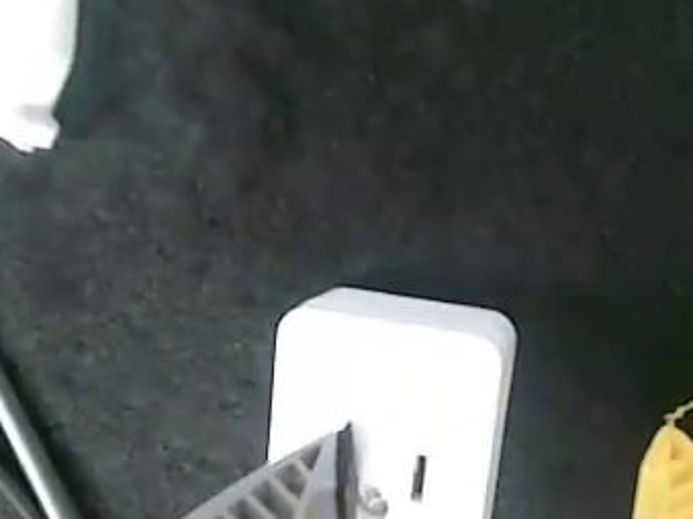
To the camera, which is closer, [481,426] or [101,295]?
[481,426]

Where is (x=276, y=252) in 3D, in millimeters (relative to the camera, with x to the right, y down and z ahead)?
(-11, -1, 142)

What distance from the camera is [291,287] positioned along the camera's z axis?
0.468 feet

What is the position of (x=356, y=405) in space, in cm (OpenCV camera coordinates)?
(0.1, 2.0, 12.9)

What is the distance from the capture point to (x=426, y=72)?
133 millimetres

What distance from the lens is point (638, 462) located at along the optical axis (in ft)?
0.446

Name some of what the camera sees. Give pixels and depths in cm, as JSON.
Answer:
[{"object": "two-prong plug", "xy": [5, 19], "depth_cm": 13.8}, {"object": "outlet socket", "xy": [416, 374], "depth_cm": 12.6}]

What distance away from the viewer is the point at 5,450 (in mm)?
158

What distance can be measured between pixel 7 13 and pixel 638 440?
0.110 meters

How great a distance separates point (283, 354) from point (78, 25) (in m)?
0.058

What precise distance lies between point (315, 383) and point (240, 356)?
0.066ft

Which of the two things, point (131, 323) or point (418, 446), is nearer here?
point (418, 446)

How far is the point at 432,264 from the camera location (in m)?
0.138

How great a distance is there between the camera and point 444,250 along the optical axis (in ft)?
0.449

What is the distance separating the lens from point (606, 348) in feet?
0.440

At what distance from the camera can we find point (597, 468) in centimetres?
13.7
